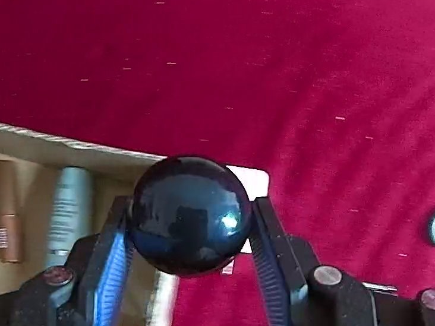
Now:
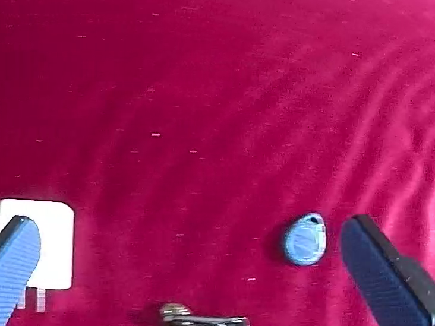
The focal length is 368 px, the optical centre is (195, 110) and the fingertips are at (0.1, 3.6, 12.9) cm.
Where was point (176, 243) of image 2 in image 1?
[350, 217]
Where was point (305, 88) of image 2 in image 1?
out of view
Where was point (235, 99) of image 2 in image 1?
[401, 97]
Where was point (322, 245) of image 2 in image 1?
out of view
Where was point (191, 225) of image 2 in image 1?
[363, 203]
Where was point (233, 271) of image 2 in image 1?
[390, 246]
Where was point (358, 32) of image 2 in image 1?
out of view
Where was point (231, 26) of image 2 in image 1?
[395, 29]
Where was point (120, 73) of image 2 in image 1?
[305, 55]
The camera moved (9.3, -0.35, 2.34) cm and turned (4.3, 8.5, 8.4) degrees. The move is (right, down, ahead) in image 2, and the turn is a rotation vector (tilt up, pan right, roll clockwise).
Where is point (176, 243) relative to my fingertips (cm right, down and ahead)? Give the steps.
In image 1: (350, 217)
Lens distortion: too large to triangulate
Estimated depth ≈ 21.1 cm
Right of the camera ≈ -1.2 cm
Down from the camera ≈ 8.0 cm
Offset = (right, down, depth) - fingertips = (-1.2, 8.0, 21.1) - (0.1, 3.6, 12.9) = (-1.3, 4.4, 8.2) cm
Between the fingers? no
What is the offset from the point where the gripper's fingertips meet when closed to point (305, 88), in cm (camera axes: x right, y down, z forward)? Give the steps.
In image 1: out of view, so can't triangulate
Estimated depth ≈ 25.8 cm
Right of the camera ≈ 8.0 cm
Down from the camera ≈ -1.6 cm
Offset = (right, down, depth) - fingertips = (8.0, -1.6, 25.8) - (0.1, 3.6, 12.9) = (7.9, -5.2, 12.9) cm
Between the fingers? no
